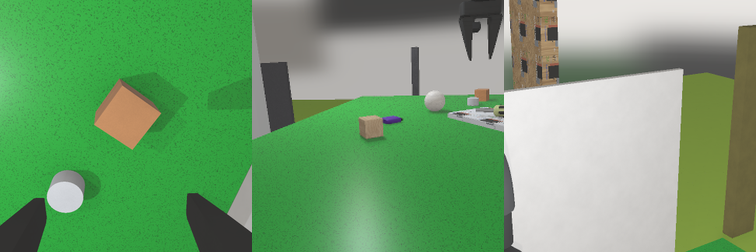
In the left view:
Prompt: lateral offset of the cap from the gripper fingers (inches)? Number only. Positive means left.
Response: +1.6

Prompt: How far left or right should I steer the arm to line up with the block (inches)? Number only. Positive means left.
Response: -0.4

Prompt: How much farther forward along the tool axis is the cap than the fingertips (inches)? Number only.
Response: 4.3

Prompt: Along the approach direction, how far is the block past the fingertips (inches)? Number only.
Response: 3.7

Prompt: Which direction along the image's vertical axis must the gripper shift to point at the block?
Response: up

